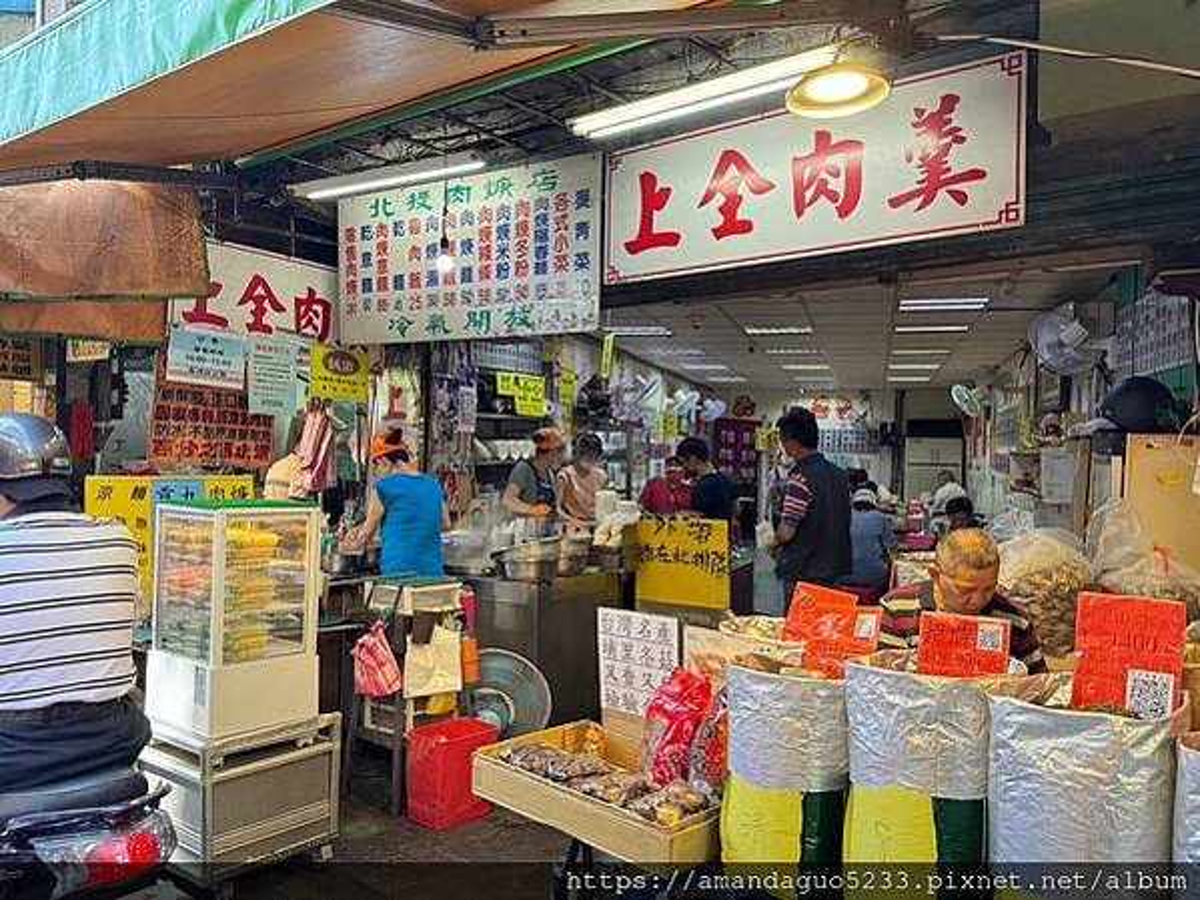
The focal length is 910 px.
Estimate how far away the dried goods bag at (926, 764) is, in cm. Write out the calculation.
Edges: (906, 669), (906, 862)
True size ≈ 34.0 cm
Apparent size = 862 - 669 = 193 px
Distance from the camera = focal length × true size / apparent size = 910 × 34.0 / 193 = 160.3 cm
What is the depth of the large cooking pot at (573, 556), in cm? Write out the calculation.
Edges: (570, 535), (570, 576)
True size ≈ 25.1 cm
Apparent size = 576 - 535 = 41 px
Distance from the camera = focal length × true size / apparent size = 910 × 25.1 / 41 = 557.1 cm
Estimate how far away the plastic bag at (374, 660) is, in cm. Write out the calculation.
Edges: (377, 621), (382, 698)
True size ≈ 38.3 cm
Apparent size = √((382 - 377)² + (698 - 621)²) = 77 px
Distance from the camera = focal length × true size / apparent size = 910 × 38.3 / 77 = 452.6 cm
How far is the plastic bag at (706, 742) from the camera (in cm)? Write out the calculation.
Edges: (718, 690), (714, 795)
True size ≈ 24.0 cm
Apparent size = √((718 - 714)² + (795 - 690)²) = 105 px
Distance from the camera = focal length × true size / apparent size = 910 × 24.0 / 105 = 208.0 cm
